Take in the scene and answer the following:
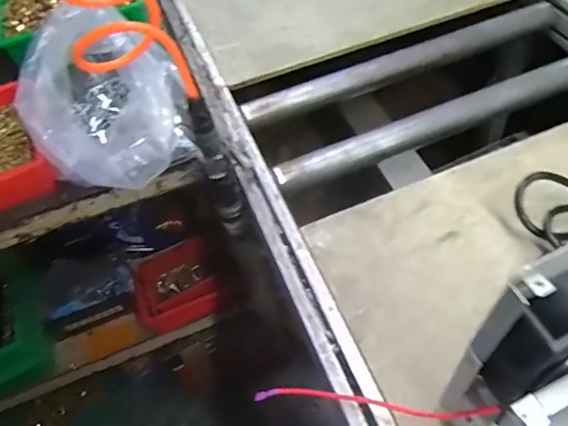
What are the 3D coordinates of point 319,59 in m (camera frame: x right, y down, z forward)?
(0.062, -0.263, 0.820)

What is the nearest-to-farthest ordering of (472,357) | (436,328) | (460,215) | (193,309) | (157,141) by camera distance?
1. (472,357)
2. (436,328)
3. (460,215)
4. (157,141)
5. (193,309)

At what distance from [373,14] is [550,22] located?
31.8cm

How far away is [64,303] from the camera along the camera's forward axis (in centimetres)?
97.0

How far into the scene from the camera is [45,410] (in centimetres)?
122.5

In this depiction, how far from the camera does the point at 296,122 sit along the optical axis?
32.75 inches

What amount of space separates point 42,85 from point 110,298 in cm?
45.8

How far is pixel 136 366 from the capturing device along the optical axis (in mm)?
1209

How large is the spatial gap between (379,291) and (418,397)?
0.117 m

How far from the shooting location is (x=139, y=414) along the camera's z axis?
1218mm

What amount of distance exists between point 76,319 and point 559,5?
3.583ft

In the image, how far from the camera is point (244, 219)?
0.713 metres

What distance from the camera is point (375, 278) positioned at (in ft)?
1.797

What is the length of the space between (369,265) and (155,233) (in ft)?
1.885

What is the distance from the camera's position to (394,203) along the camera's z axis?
1.989 feet

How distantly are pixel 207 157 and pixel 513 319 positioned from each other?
40.1 cm

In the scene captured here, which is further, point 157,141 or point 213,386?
point 213,386

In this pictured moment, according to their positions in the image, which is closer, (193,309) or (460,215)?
(460,215)

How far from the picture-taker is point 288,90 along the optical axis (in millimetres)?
789

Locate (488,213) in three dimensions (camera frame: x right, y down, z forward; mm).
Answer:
(249, 1, 582)

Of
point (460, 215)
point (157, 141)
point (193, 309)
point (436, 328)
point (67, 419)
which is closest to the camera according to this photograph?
point (436, 328)

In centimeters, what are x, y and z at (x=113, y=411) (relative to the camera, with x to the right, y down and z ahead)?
(-41.5, 48.4, 122.1)

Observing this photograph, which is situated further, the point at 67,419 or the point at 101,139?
the point at 67,419
